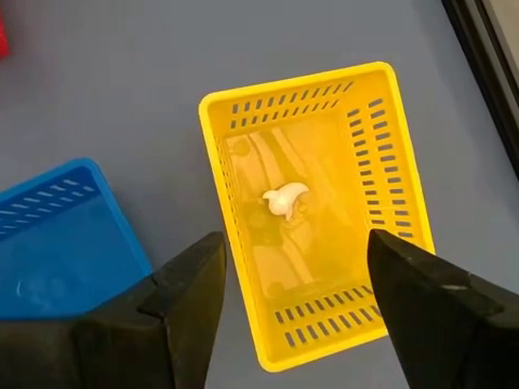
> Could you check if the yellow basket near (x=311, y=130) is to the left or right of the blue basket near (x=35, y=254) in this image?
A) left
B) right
B
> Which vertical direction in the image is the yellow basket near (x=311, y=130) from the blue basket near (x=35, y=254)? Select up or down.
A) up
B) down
A
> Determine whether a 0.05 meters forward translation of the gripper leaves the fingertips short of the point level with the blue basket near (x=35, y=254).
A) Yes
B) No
A
